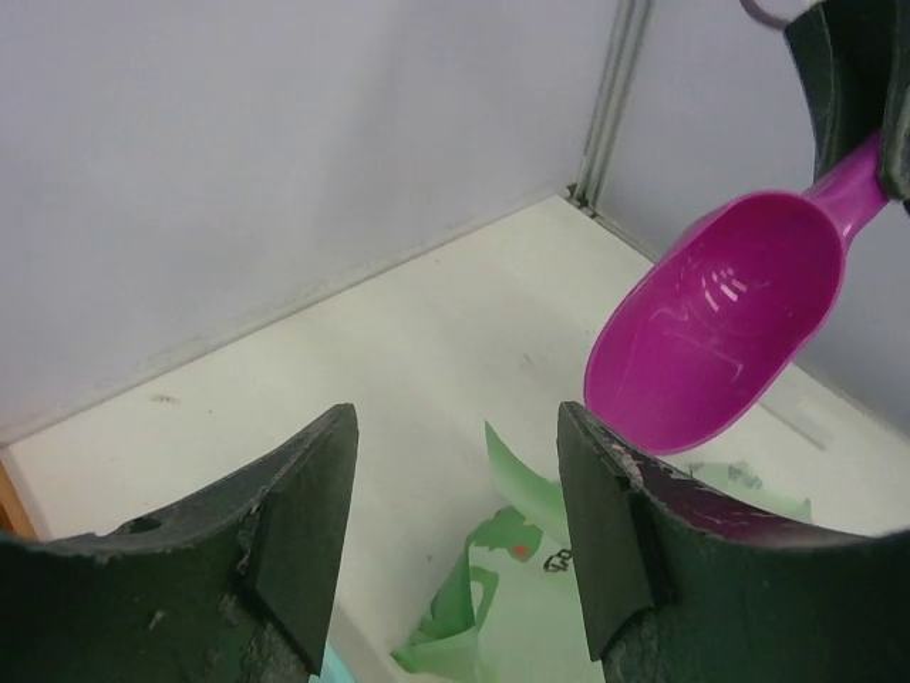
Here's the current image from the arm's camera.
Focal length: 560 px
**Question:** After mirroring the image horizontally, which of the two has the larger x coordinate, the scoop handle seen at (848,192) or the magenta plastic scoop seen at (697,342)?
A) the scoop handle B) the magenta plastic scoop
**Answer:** B

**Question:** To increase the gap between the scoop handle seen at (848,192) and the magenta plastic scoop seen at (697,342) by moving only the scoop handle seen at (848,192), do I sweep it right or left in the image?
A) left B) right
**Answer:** B

